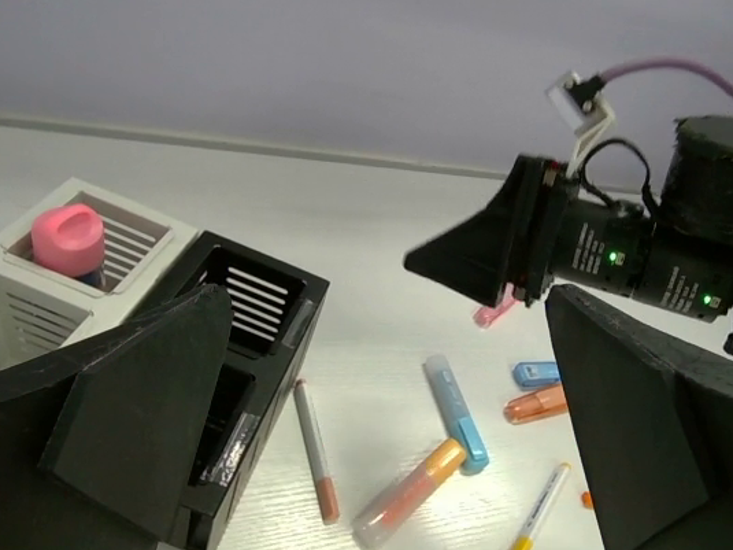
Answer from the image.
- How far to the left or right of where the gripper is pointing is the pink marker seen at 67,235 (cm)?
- From here, 21.3 cm to the left.
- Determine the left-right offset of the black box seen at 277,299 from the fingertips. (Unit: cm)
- Best guess: 9.7 cm to the left.
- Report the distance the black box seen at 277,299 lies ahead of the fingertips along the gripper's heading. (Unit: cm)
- 14.7 cm from the fingertips.
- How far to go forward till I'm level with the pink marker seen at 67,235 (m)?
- Approx. 0.135 m.
